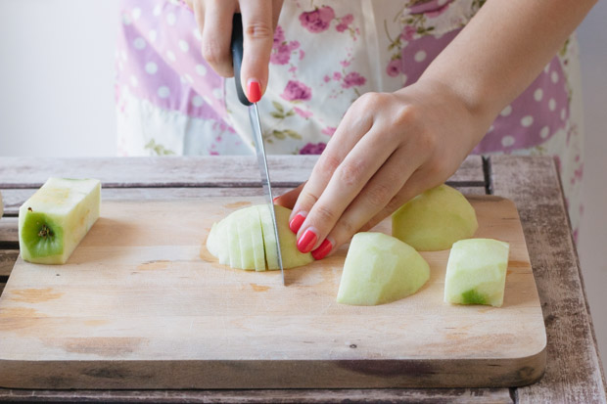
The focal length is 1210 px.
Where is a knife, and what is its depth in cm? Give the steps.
Location: (254, 126)
Endpoints: (234, 15), (283, 285)
Apparent size = sqrt((283 - 234)^2 + (285 - 15)^2) = 274 px
Physical size: about 19.5 cm
Depth = focal length * physical size / apparent size = 1210 * 19.5 / 274 = 86.1 cm
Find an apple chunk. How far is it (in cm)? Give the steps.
Location: (256, 240)
Endpoints: (209, 234), (310, 254)
Apparent size = sqrt((310 - 209)^2 + (254 - 234)^2) = 103 px
Physical size: about 7.0 cm
Depth = focal length * physical size / apparent size = 1210 * 7.0 / 103 = 82.2 cm
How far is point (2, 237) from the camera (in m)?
0.871
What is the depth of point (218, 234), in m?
0.828
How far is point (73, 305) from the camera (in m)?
0.772
